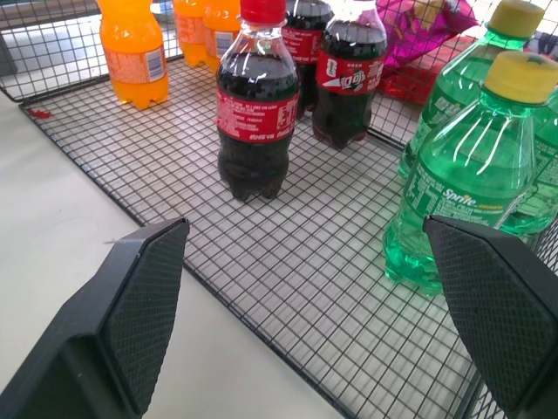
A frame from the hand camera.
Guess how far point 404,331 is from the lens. I'd say 24.3 centimetres.
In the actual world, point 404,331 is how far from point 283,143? It's about 16.9 centimetres.
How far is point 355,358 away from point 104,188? 25.6 centimetres or so.
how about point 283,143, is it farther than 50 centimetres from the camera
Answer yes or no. no
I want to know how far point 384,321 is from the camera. Estimated at 24.7 centimetres.
